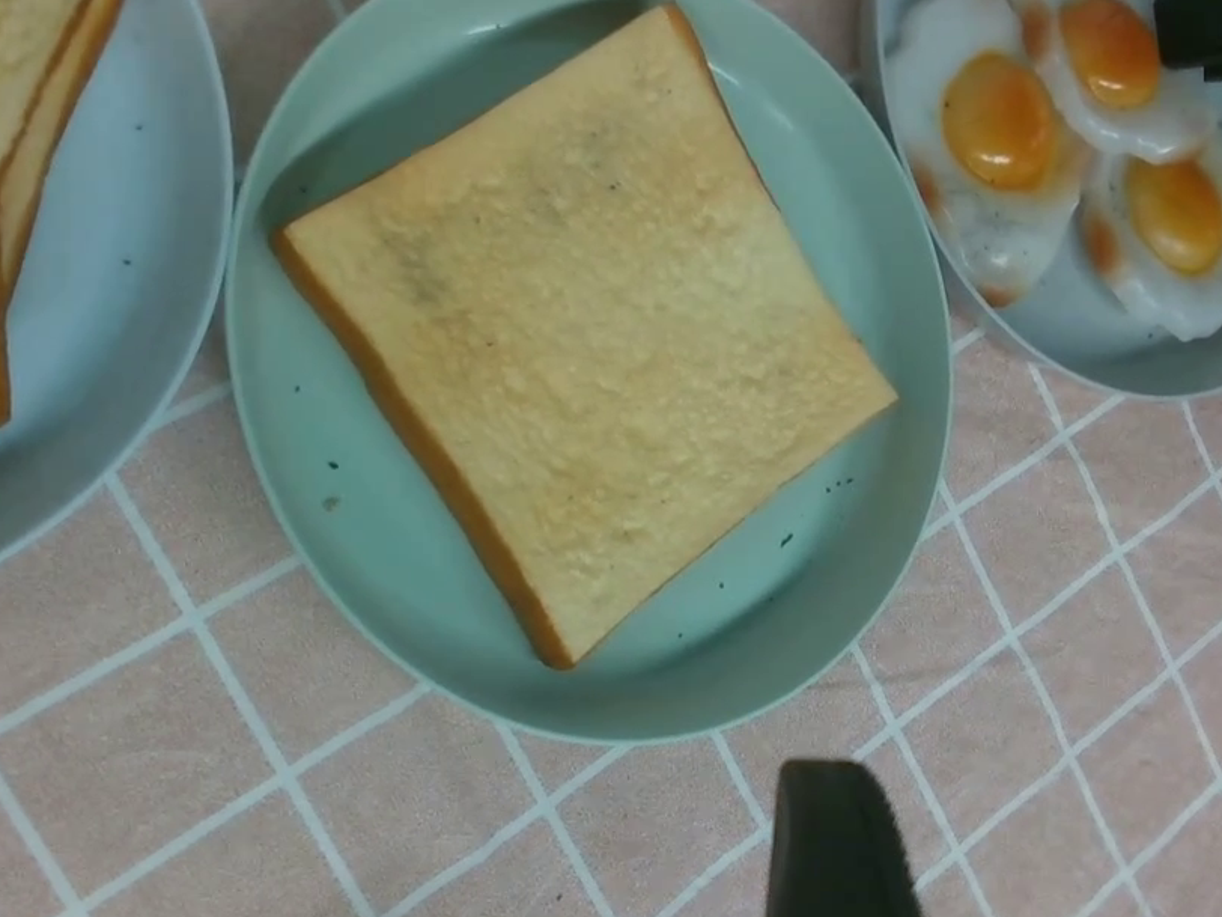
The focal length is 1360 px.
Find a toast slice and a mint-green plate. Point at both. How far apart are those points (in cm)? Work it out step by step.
Toast slice: pixel (556, 282), depth ≈ 30.9 cm
Mint-green plate: pixel (476, 26), depth ≈ 31.8 cm
Gap across the image ≈ 6.4 cm
Depth gap = 31.8 - 30.9 = 0.9 cm
Total distance = √(gap across the image² + depth gap²) = √(6.4² + 0.9²) = 6.5 cm
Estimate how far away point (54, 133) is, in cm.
26.0
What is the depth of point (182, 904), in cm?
28.1
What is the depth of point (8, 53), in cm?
23.6
